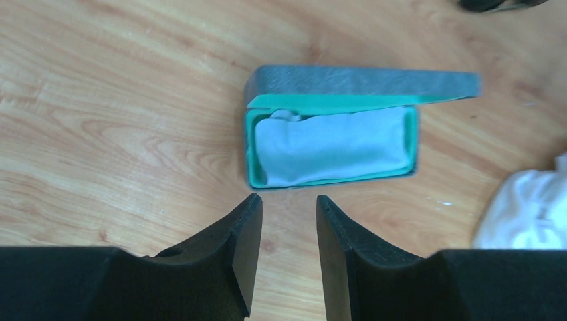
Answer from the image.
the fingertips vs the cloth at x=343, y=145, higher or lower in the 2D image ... lower
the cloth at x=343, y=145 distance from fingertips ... 119 mm
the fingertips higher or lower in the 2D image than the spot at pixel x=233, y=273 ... higher
